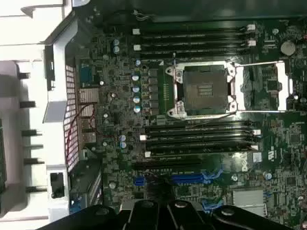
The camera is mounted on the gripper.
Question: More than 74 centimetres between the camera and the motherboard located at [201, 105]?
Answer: no

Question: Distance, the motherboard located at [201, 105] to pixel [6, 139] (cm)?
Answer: roughly 26.8 centimetres

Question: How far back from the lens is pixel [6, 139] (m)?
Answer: roughly 0.366 metres

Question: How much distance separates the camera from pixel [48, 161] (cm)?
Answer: roughly 20.9 centimetres

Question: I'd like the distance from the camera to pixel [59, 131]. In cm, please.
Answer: roughly 20.7 centimetres

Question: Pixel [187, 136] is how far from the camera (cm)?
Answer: roughly 36.3 centimetres

